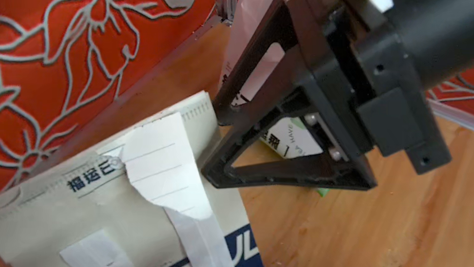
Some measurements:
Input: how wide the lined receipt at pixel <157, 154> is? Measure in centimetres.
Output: ~3.1 centimetres
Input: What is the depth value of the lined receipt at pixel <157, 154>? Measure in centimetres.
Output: ~14.9 centimetres
